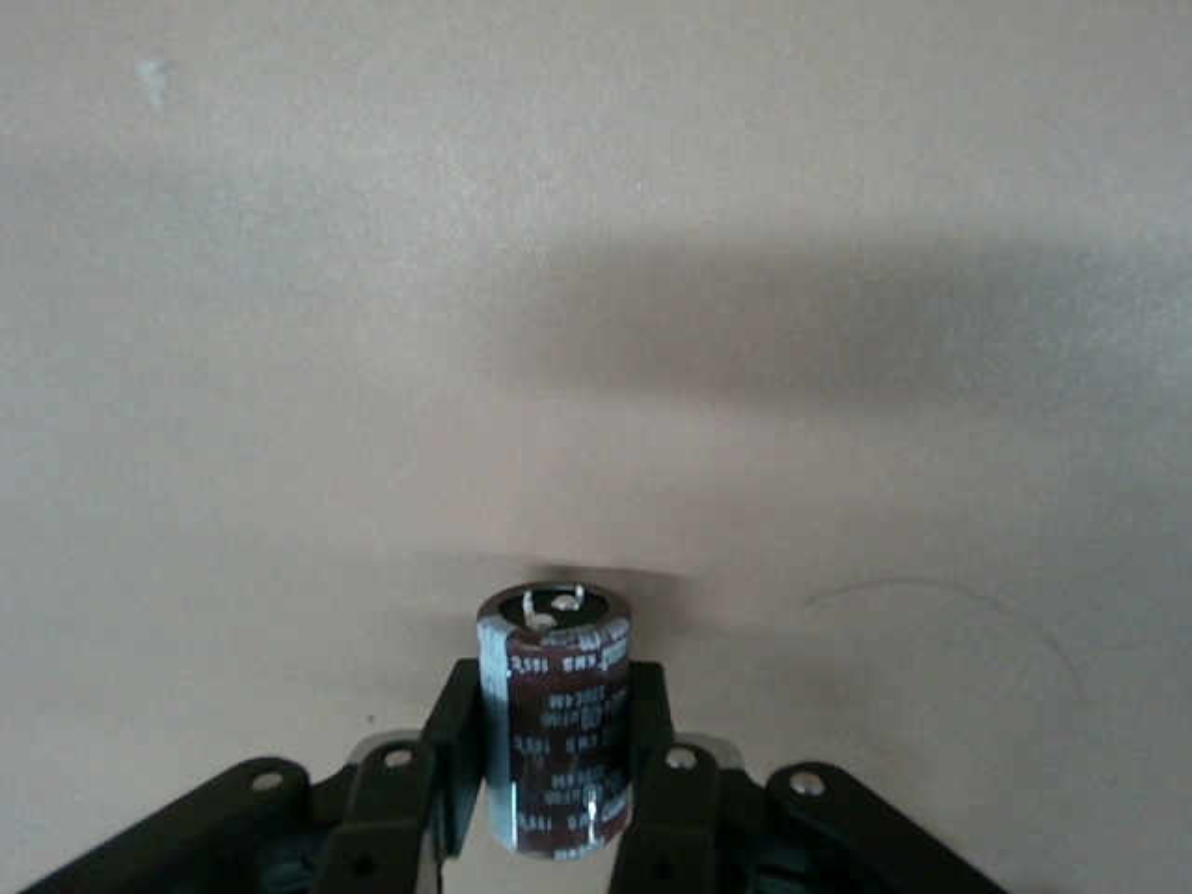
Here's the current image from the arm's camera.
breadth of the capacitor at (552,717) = 27 millimeters
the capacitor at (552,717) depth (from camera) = 132 millimeters
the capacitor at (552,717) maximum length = 53 millimeters
